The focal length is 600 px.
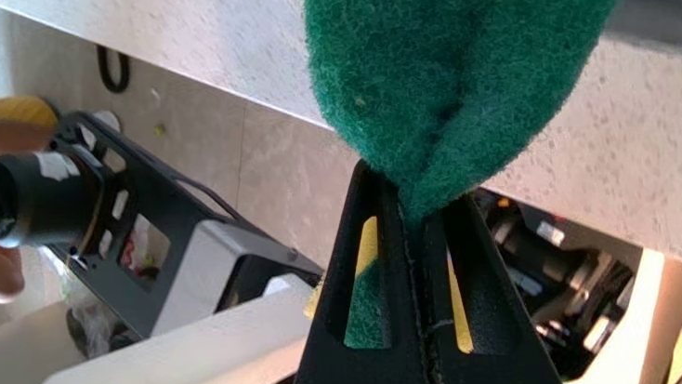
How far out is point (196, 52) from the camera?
0.48m

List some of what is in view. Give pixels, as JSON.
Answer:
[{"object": "sponge", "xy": [450, 17]}]

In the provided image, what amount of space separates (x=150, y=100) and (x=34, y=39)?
2.238ft

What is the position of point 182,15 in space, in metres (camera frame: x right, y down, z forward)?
(-0.126, -0.140, 0.477)

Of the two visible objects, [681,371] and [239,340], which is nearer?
[239,340]

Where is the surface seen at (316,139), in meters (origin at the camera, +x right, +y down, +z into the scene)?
(-0.065, -0.133, 1.539)

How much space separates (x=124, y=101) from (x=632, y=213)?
1.90 m

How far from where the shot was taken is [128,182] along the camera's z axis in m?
0.58

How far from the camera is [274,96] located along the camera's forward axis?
1.450 feet

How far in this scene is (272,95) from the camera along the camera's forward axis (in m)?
0.44

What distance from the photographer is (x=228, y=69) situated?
1.518 ft

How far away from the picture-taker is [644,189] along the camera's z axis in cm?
31.0

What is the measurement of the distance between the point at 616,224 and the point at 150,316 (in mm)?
412

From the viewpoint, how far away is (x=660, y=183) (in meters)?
0.30

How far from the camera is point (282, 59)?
0.43 metres

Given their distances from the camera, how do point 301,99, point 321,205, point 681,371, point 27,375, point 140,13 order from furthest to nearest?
point 27,375 > point 321,205 > point 681,371 > point 140,13 > point 301,99
